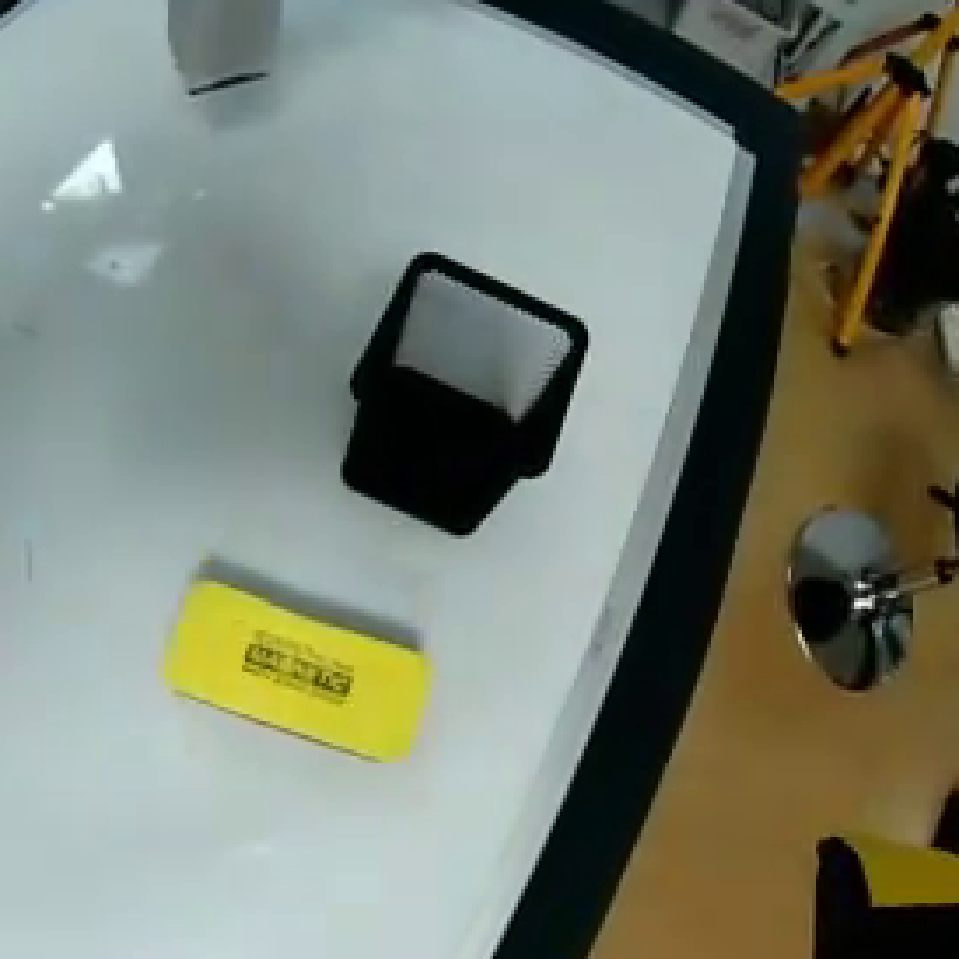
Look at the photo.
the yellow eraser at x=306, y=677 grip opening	46 millimeters
